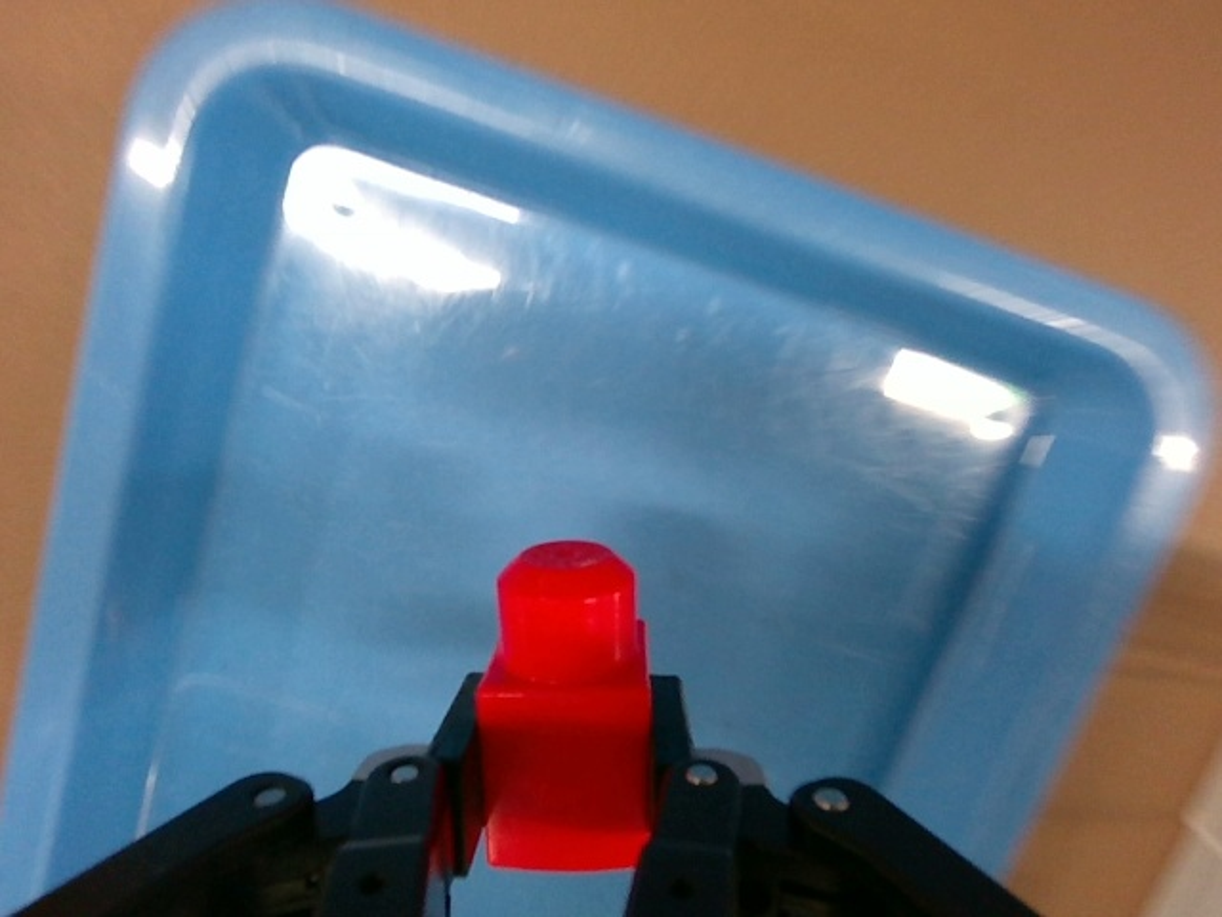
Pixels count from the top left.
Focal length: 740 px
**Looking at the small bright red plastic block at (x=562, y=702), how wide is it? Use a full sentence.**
A grasp on the small bright red plastic block at (x=562, y=702) requires a jaw opening of about 3.0 cm.

